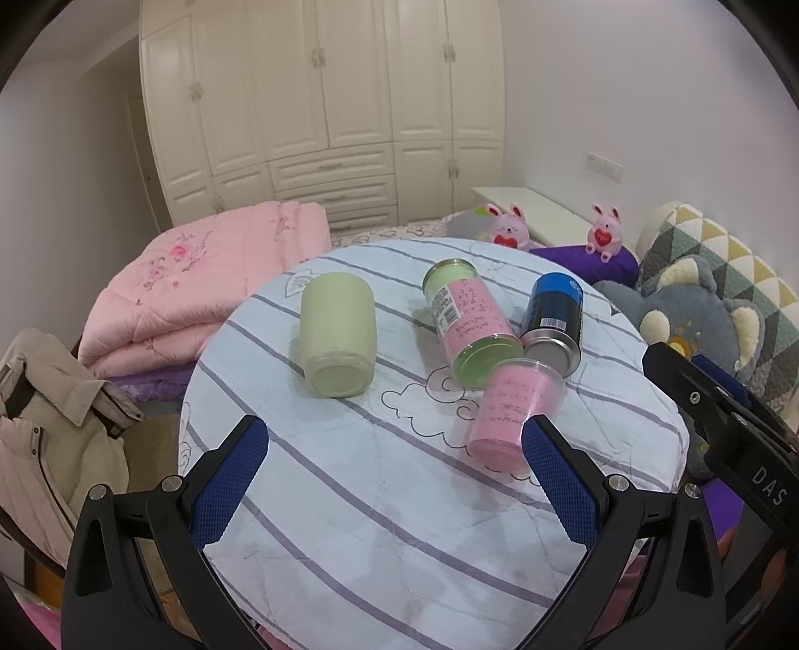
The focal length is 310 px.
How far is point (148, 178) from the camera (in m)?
2.211
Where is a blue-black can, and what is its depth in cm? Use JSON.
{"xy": [555, 322], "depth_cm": 24.8}
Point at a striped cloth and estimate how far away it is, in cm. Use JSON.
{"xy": [379, 500], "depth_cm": 20.1}
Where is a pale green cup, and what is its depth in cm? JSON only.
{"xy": [337, 335], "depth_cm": 25.8}
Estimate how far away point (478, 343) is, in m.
0.240
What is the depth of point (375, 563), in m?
0.162
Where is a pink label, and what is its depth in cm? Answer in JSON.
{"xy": [467, 325], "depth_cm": 25.5}
